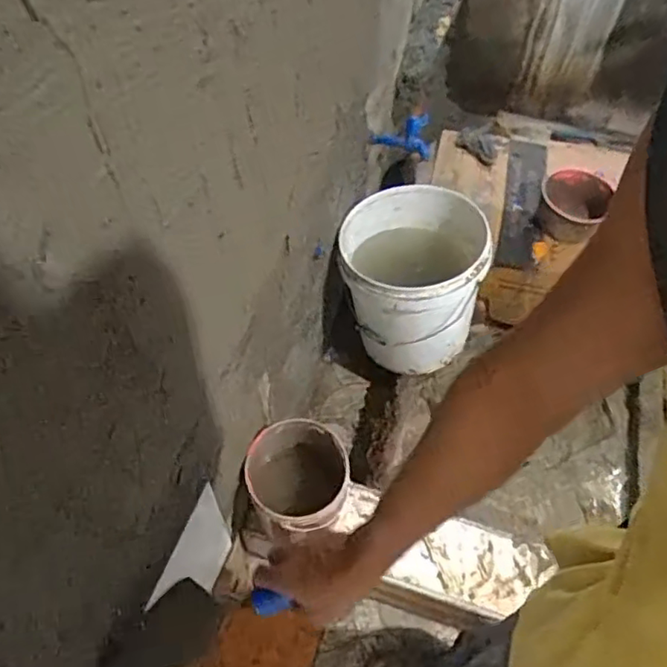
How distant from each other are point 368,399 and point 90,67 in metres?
1.129

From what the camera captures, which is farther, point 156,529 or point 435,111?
point 435,111

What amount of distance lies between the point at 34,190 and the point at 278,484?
0.828 metres

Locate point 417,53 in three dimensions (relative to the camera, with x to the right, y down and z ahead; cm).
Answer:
(19.1, -63.5, 135.2)

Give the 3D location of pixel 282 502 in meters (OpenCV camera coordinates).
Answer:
(-0.095, 0.313, 1.106)

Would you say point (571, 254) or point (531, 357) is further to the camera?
point (571, 254)

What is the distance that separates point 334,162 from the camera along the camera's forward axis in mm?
1013

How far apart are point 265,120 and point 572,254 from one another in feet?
2.836

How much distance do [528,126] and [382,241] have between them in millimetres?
932

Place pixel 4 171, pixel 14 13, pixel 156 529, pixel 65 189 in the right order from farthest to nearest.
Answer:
pixel 156 529 > pixel 65 189 > pixel 4 171 > pixel 14 13

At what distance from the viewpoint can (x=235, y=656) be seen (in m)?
1.138

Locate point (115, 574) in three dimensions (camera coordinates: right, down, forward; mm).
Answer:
(-233, 258, 639)

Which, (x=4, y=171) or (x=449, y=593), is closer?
(x=4, y=171)

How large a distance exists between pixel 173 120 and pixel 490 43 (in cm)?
159.7

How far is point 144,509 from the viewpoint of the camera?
2.171 feet

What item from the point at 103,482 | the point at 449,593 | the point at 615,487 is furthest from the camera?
the point at 615,487

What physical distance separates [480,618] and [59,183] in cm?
106.2

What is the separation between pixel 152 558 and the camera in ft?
2.220

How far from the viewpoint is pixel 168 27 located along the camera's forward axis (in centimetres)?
43.7

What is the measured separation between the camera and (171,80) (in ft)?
1.519

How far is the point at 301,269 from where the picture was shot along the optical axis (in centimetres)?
100.1

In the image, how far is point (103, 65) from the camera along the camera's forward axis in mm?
378

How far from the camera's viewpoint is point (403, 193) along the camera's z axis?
4.107 feet
